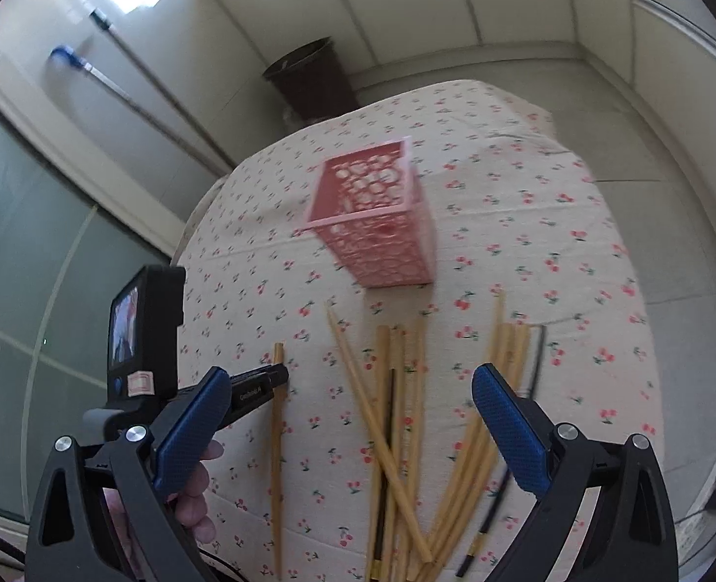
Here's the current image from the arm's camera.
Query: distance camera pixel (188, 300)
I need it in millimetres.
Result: 401 mm
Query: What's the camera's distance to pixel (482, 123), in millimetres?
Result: 312 mm
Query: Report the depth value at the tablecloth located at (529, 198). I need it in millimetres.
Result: 253 mm
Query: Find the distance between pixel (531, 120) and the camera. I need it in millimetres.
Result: 333 mm
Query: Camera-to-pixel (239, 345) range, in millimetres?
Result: 317 mm
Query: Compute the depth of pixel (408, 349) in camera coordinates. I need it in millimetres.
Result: 241 mm
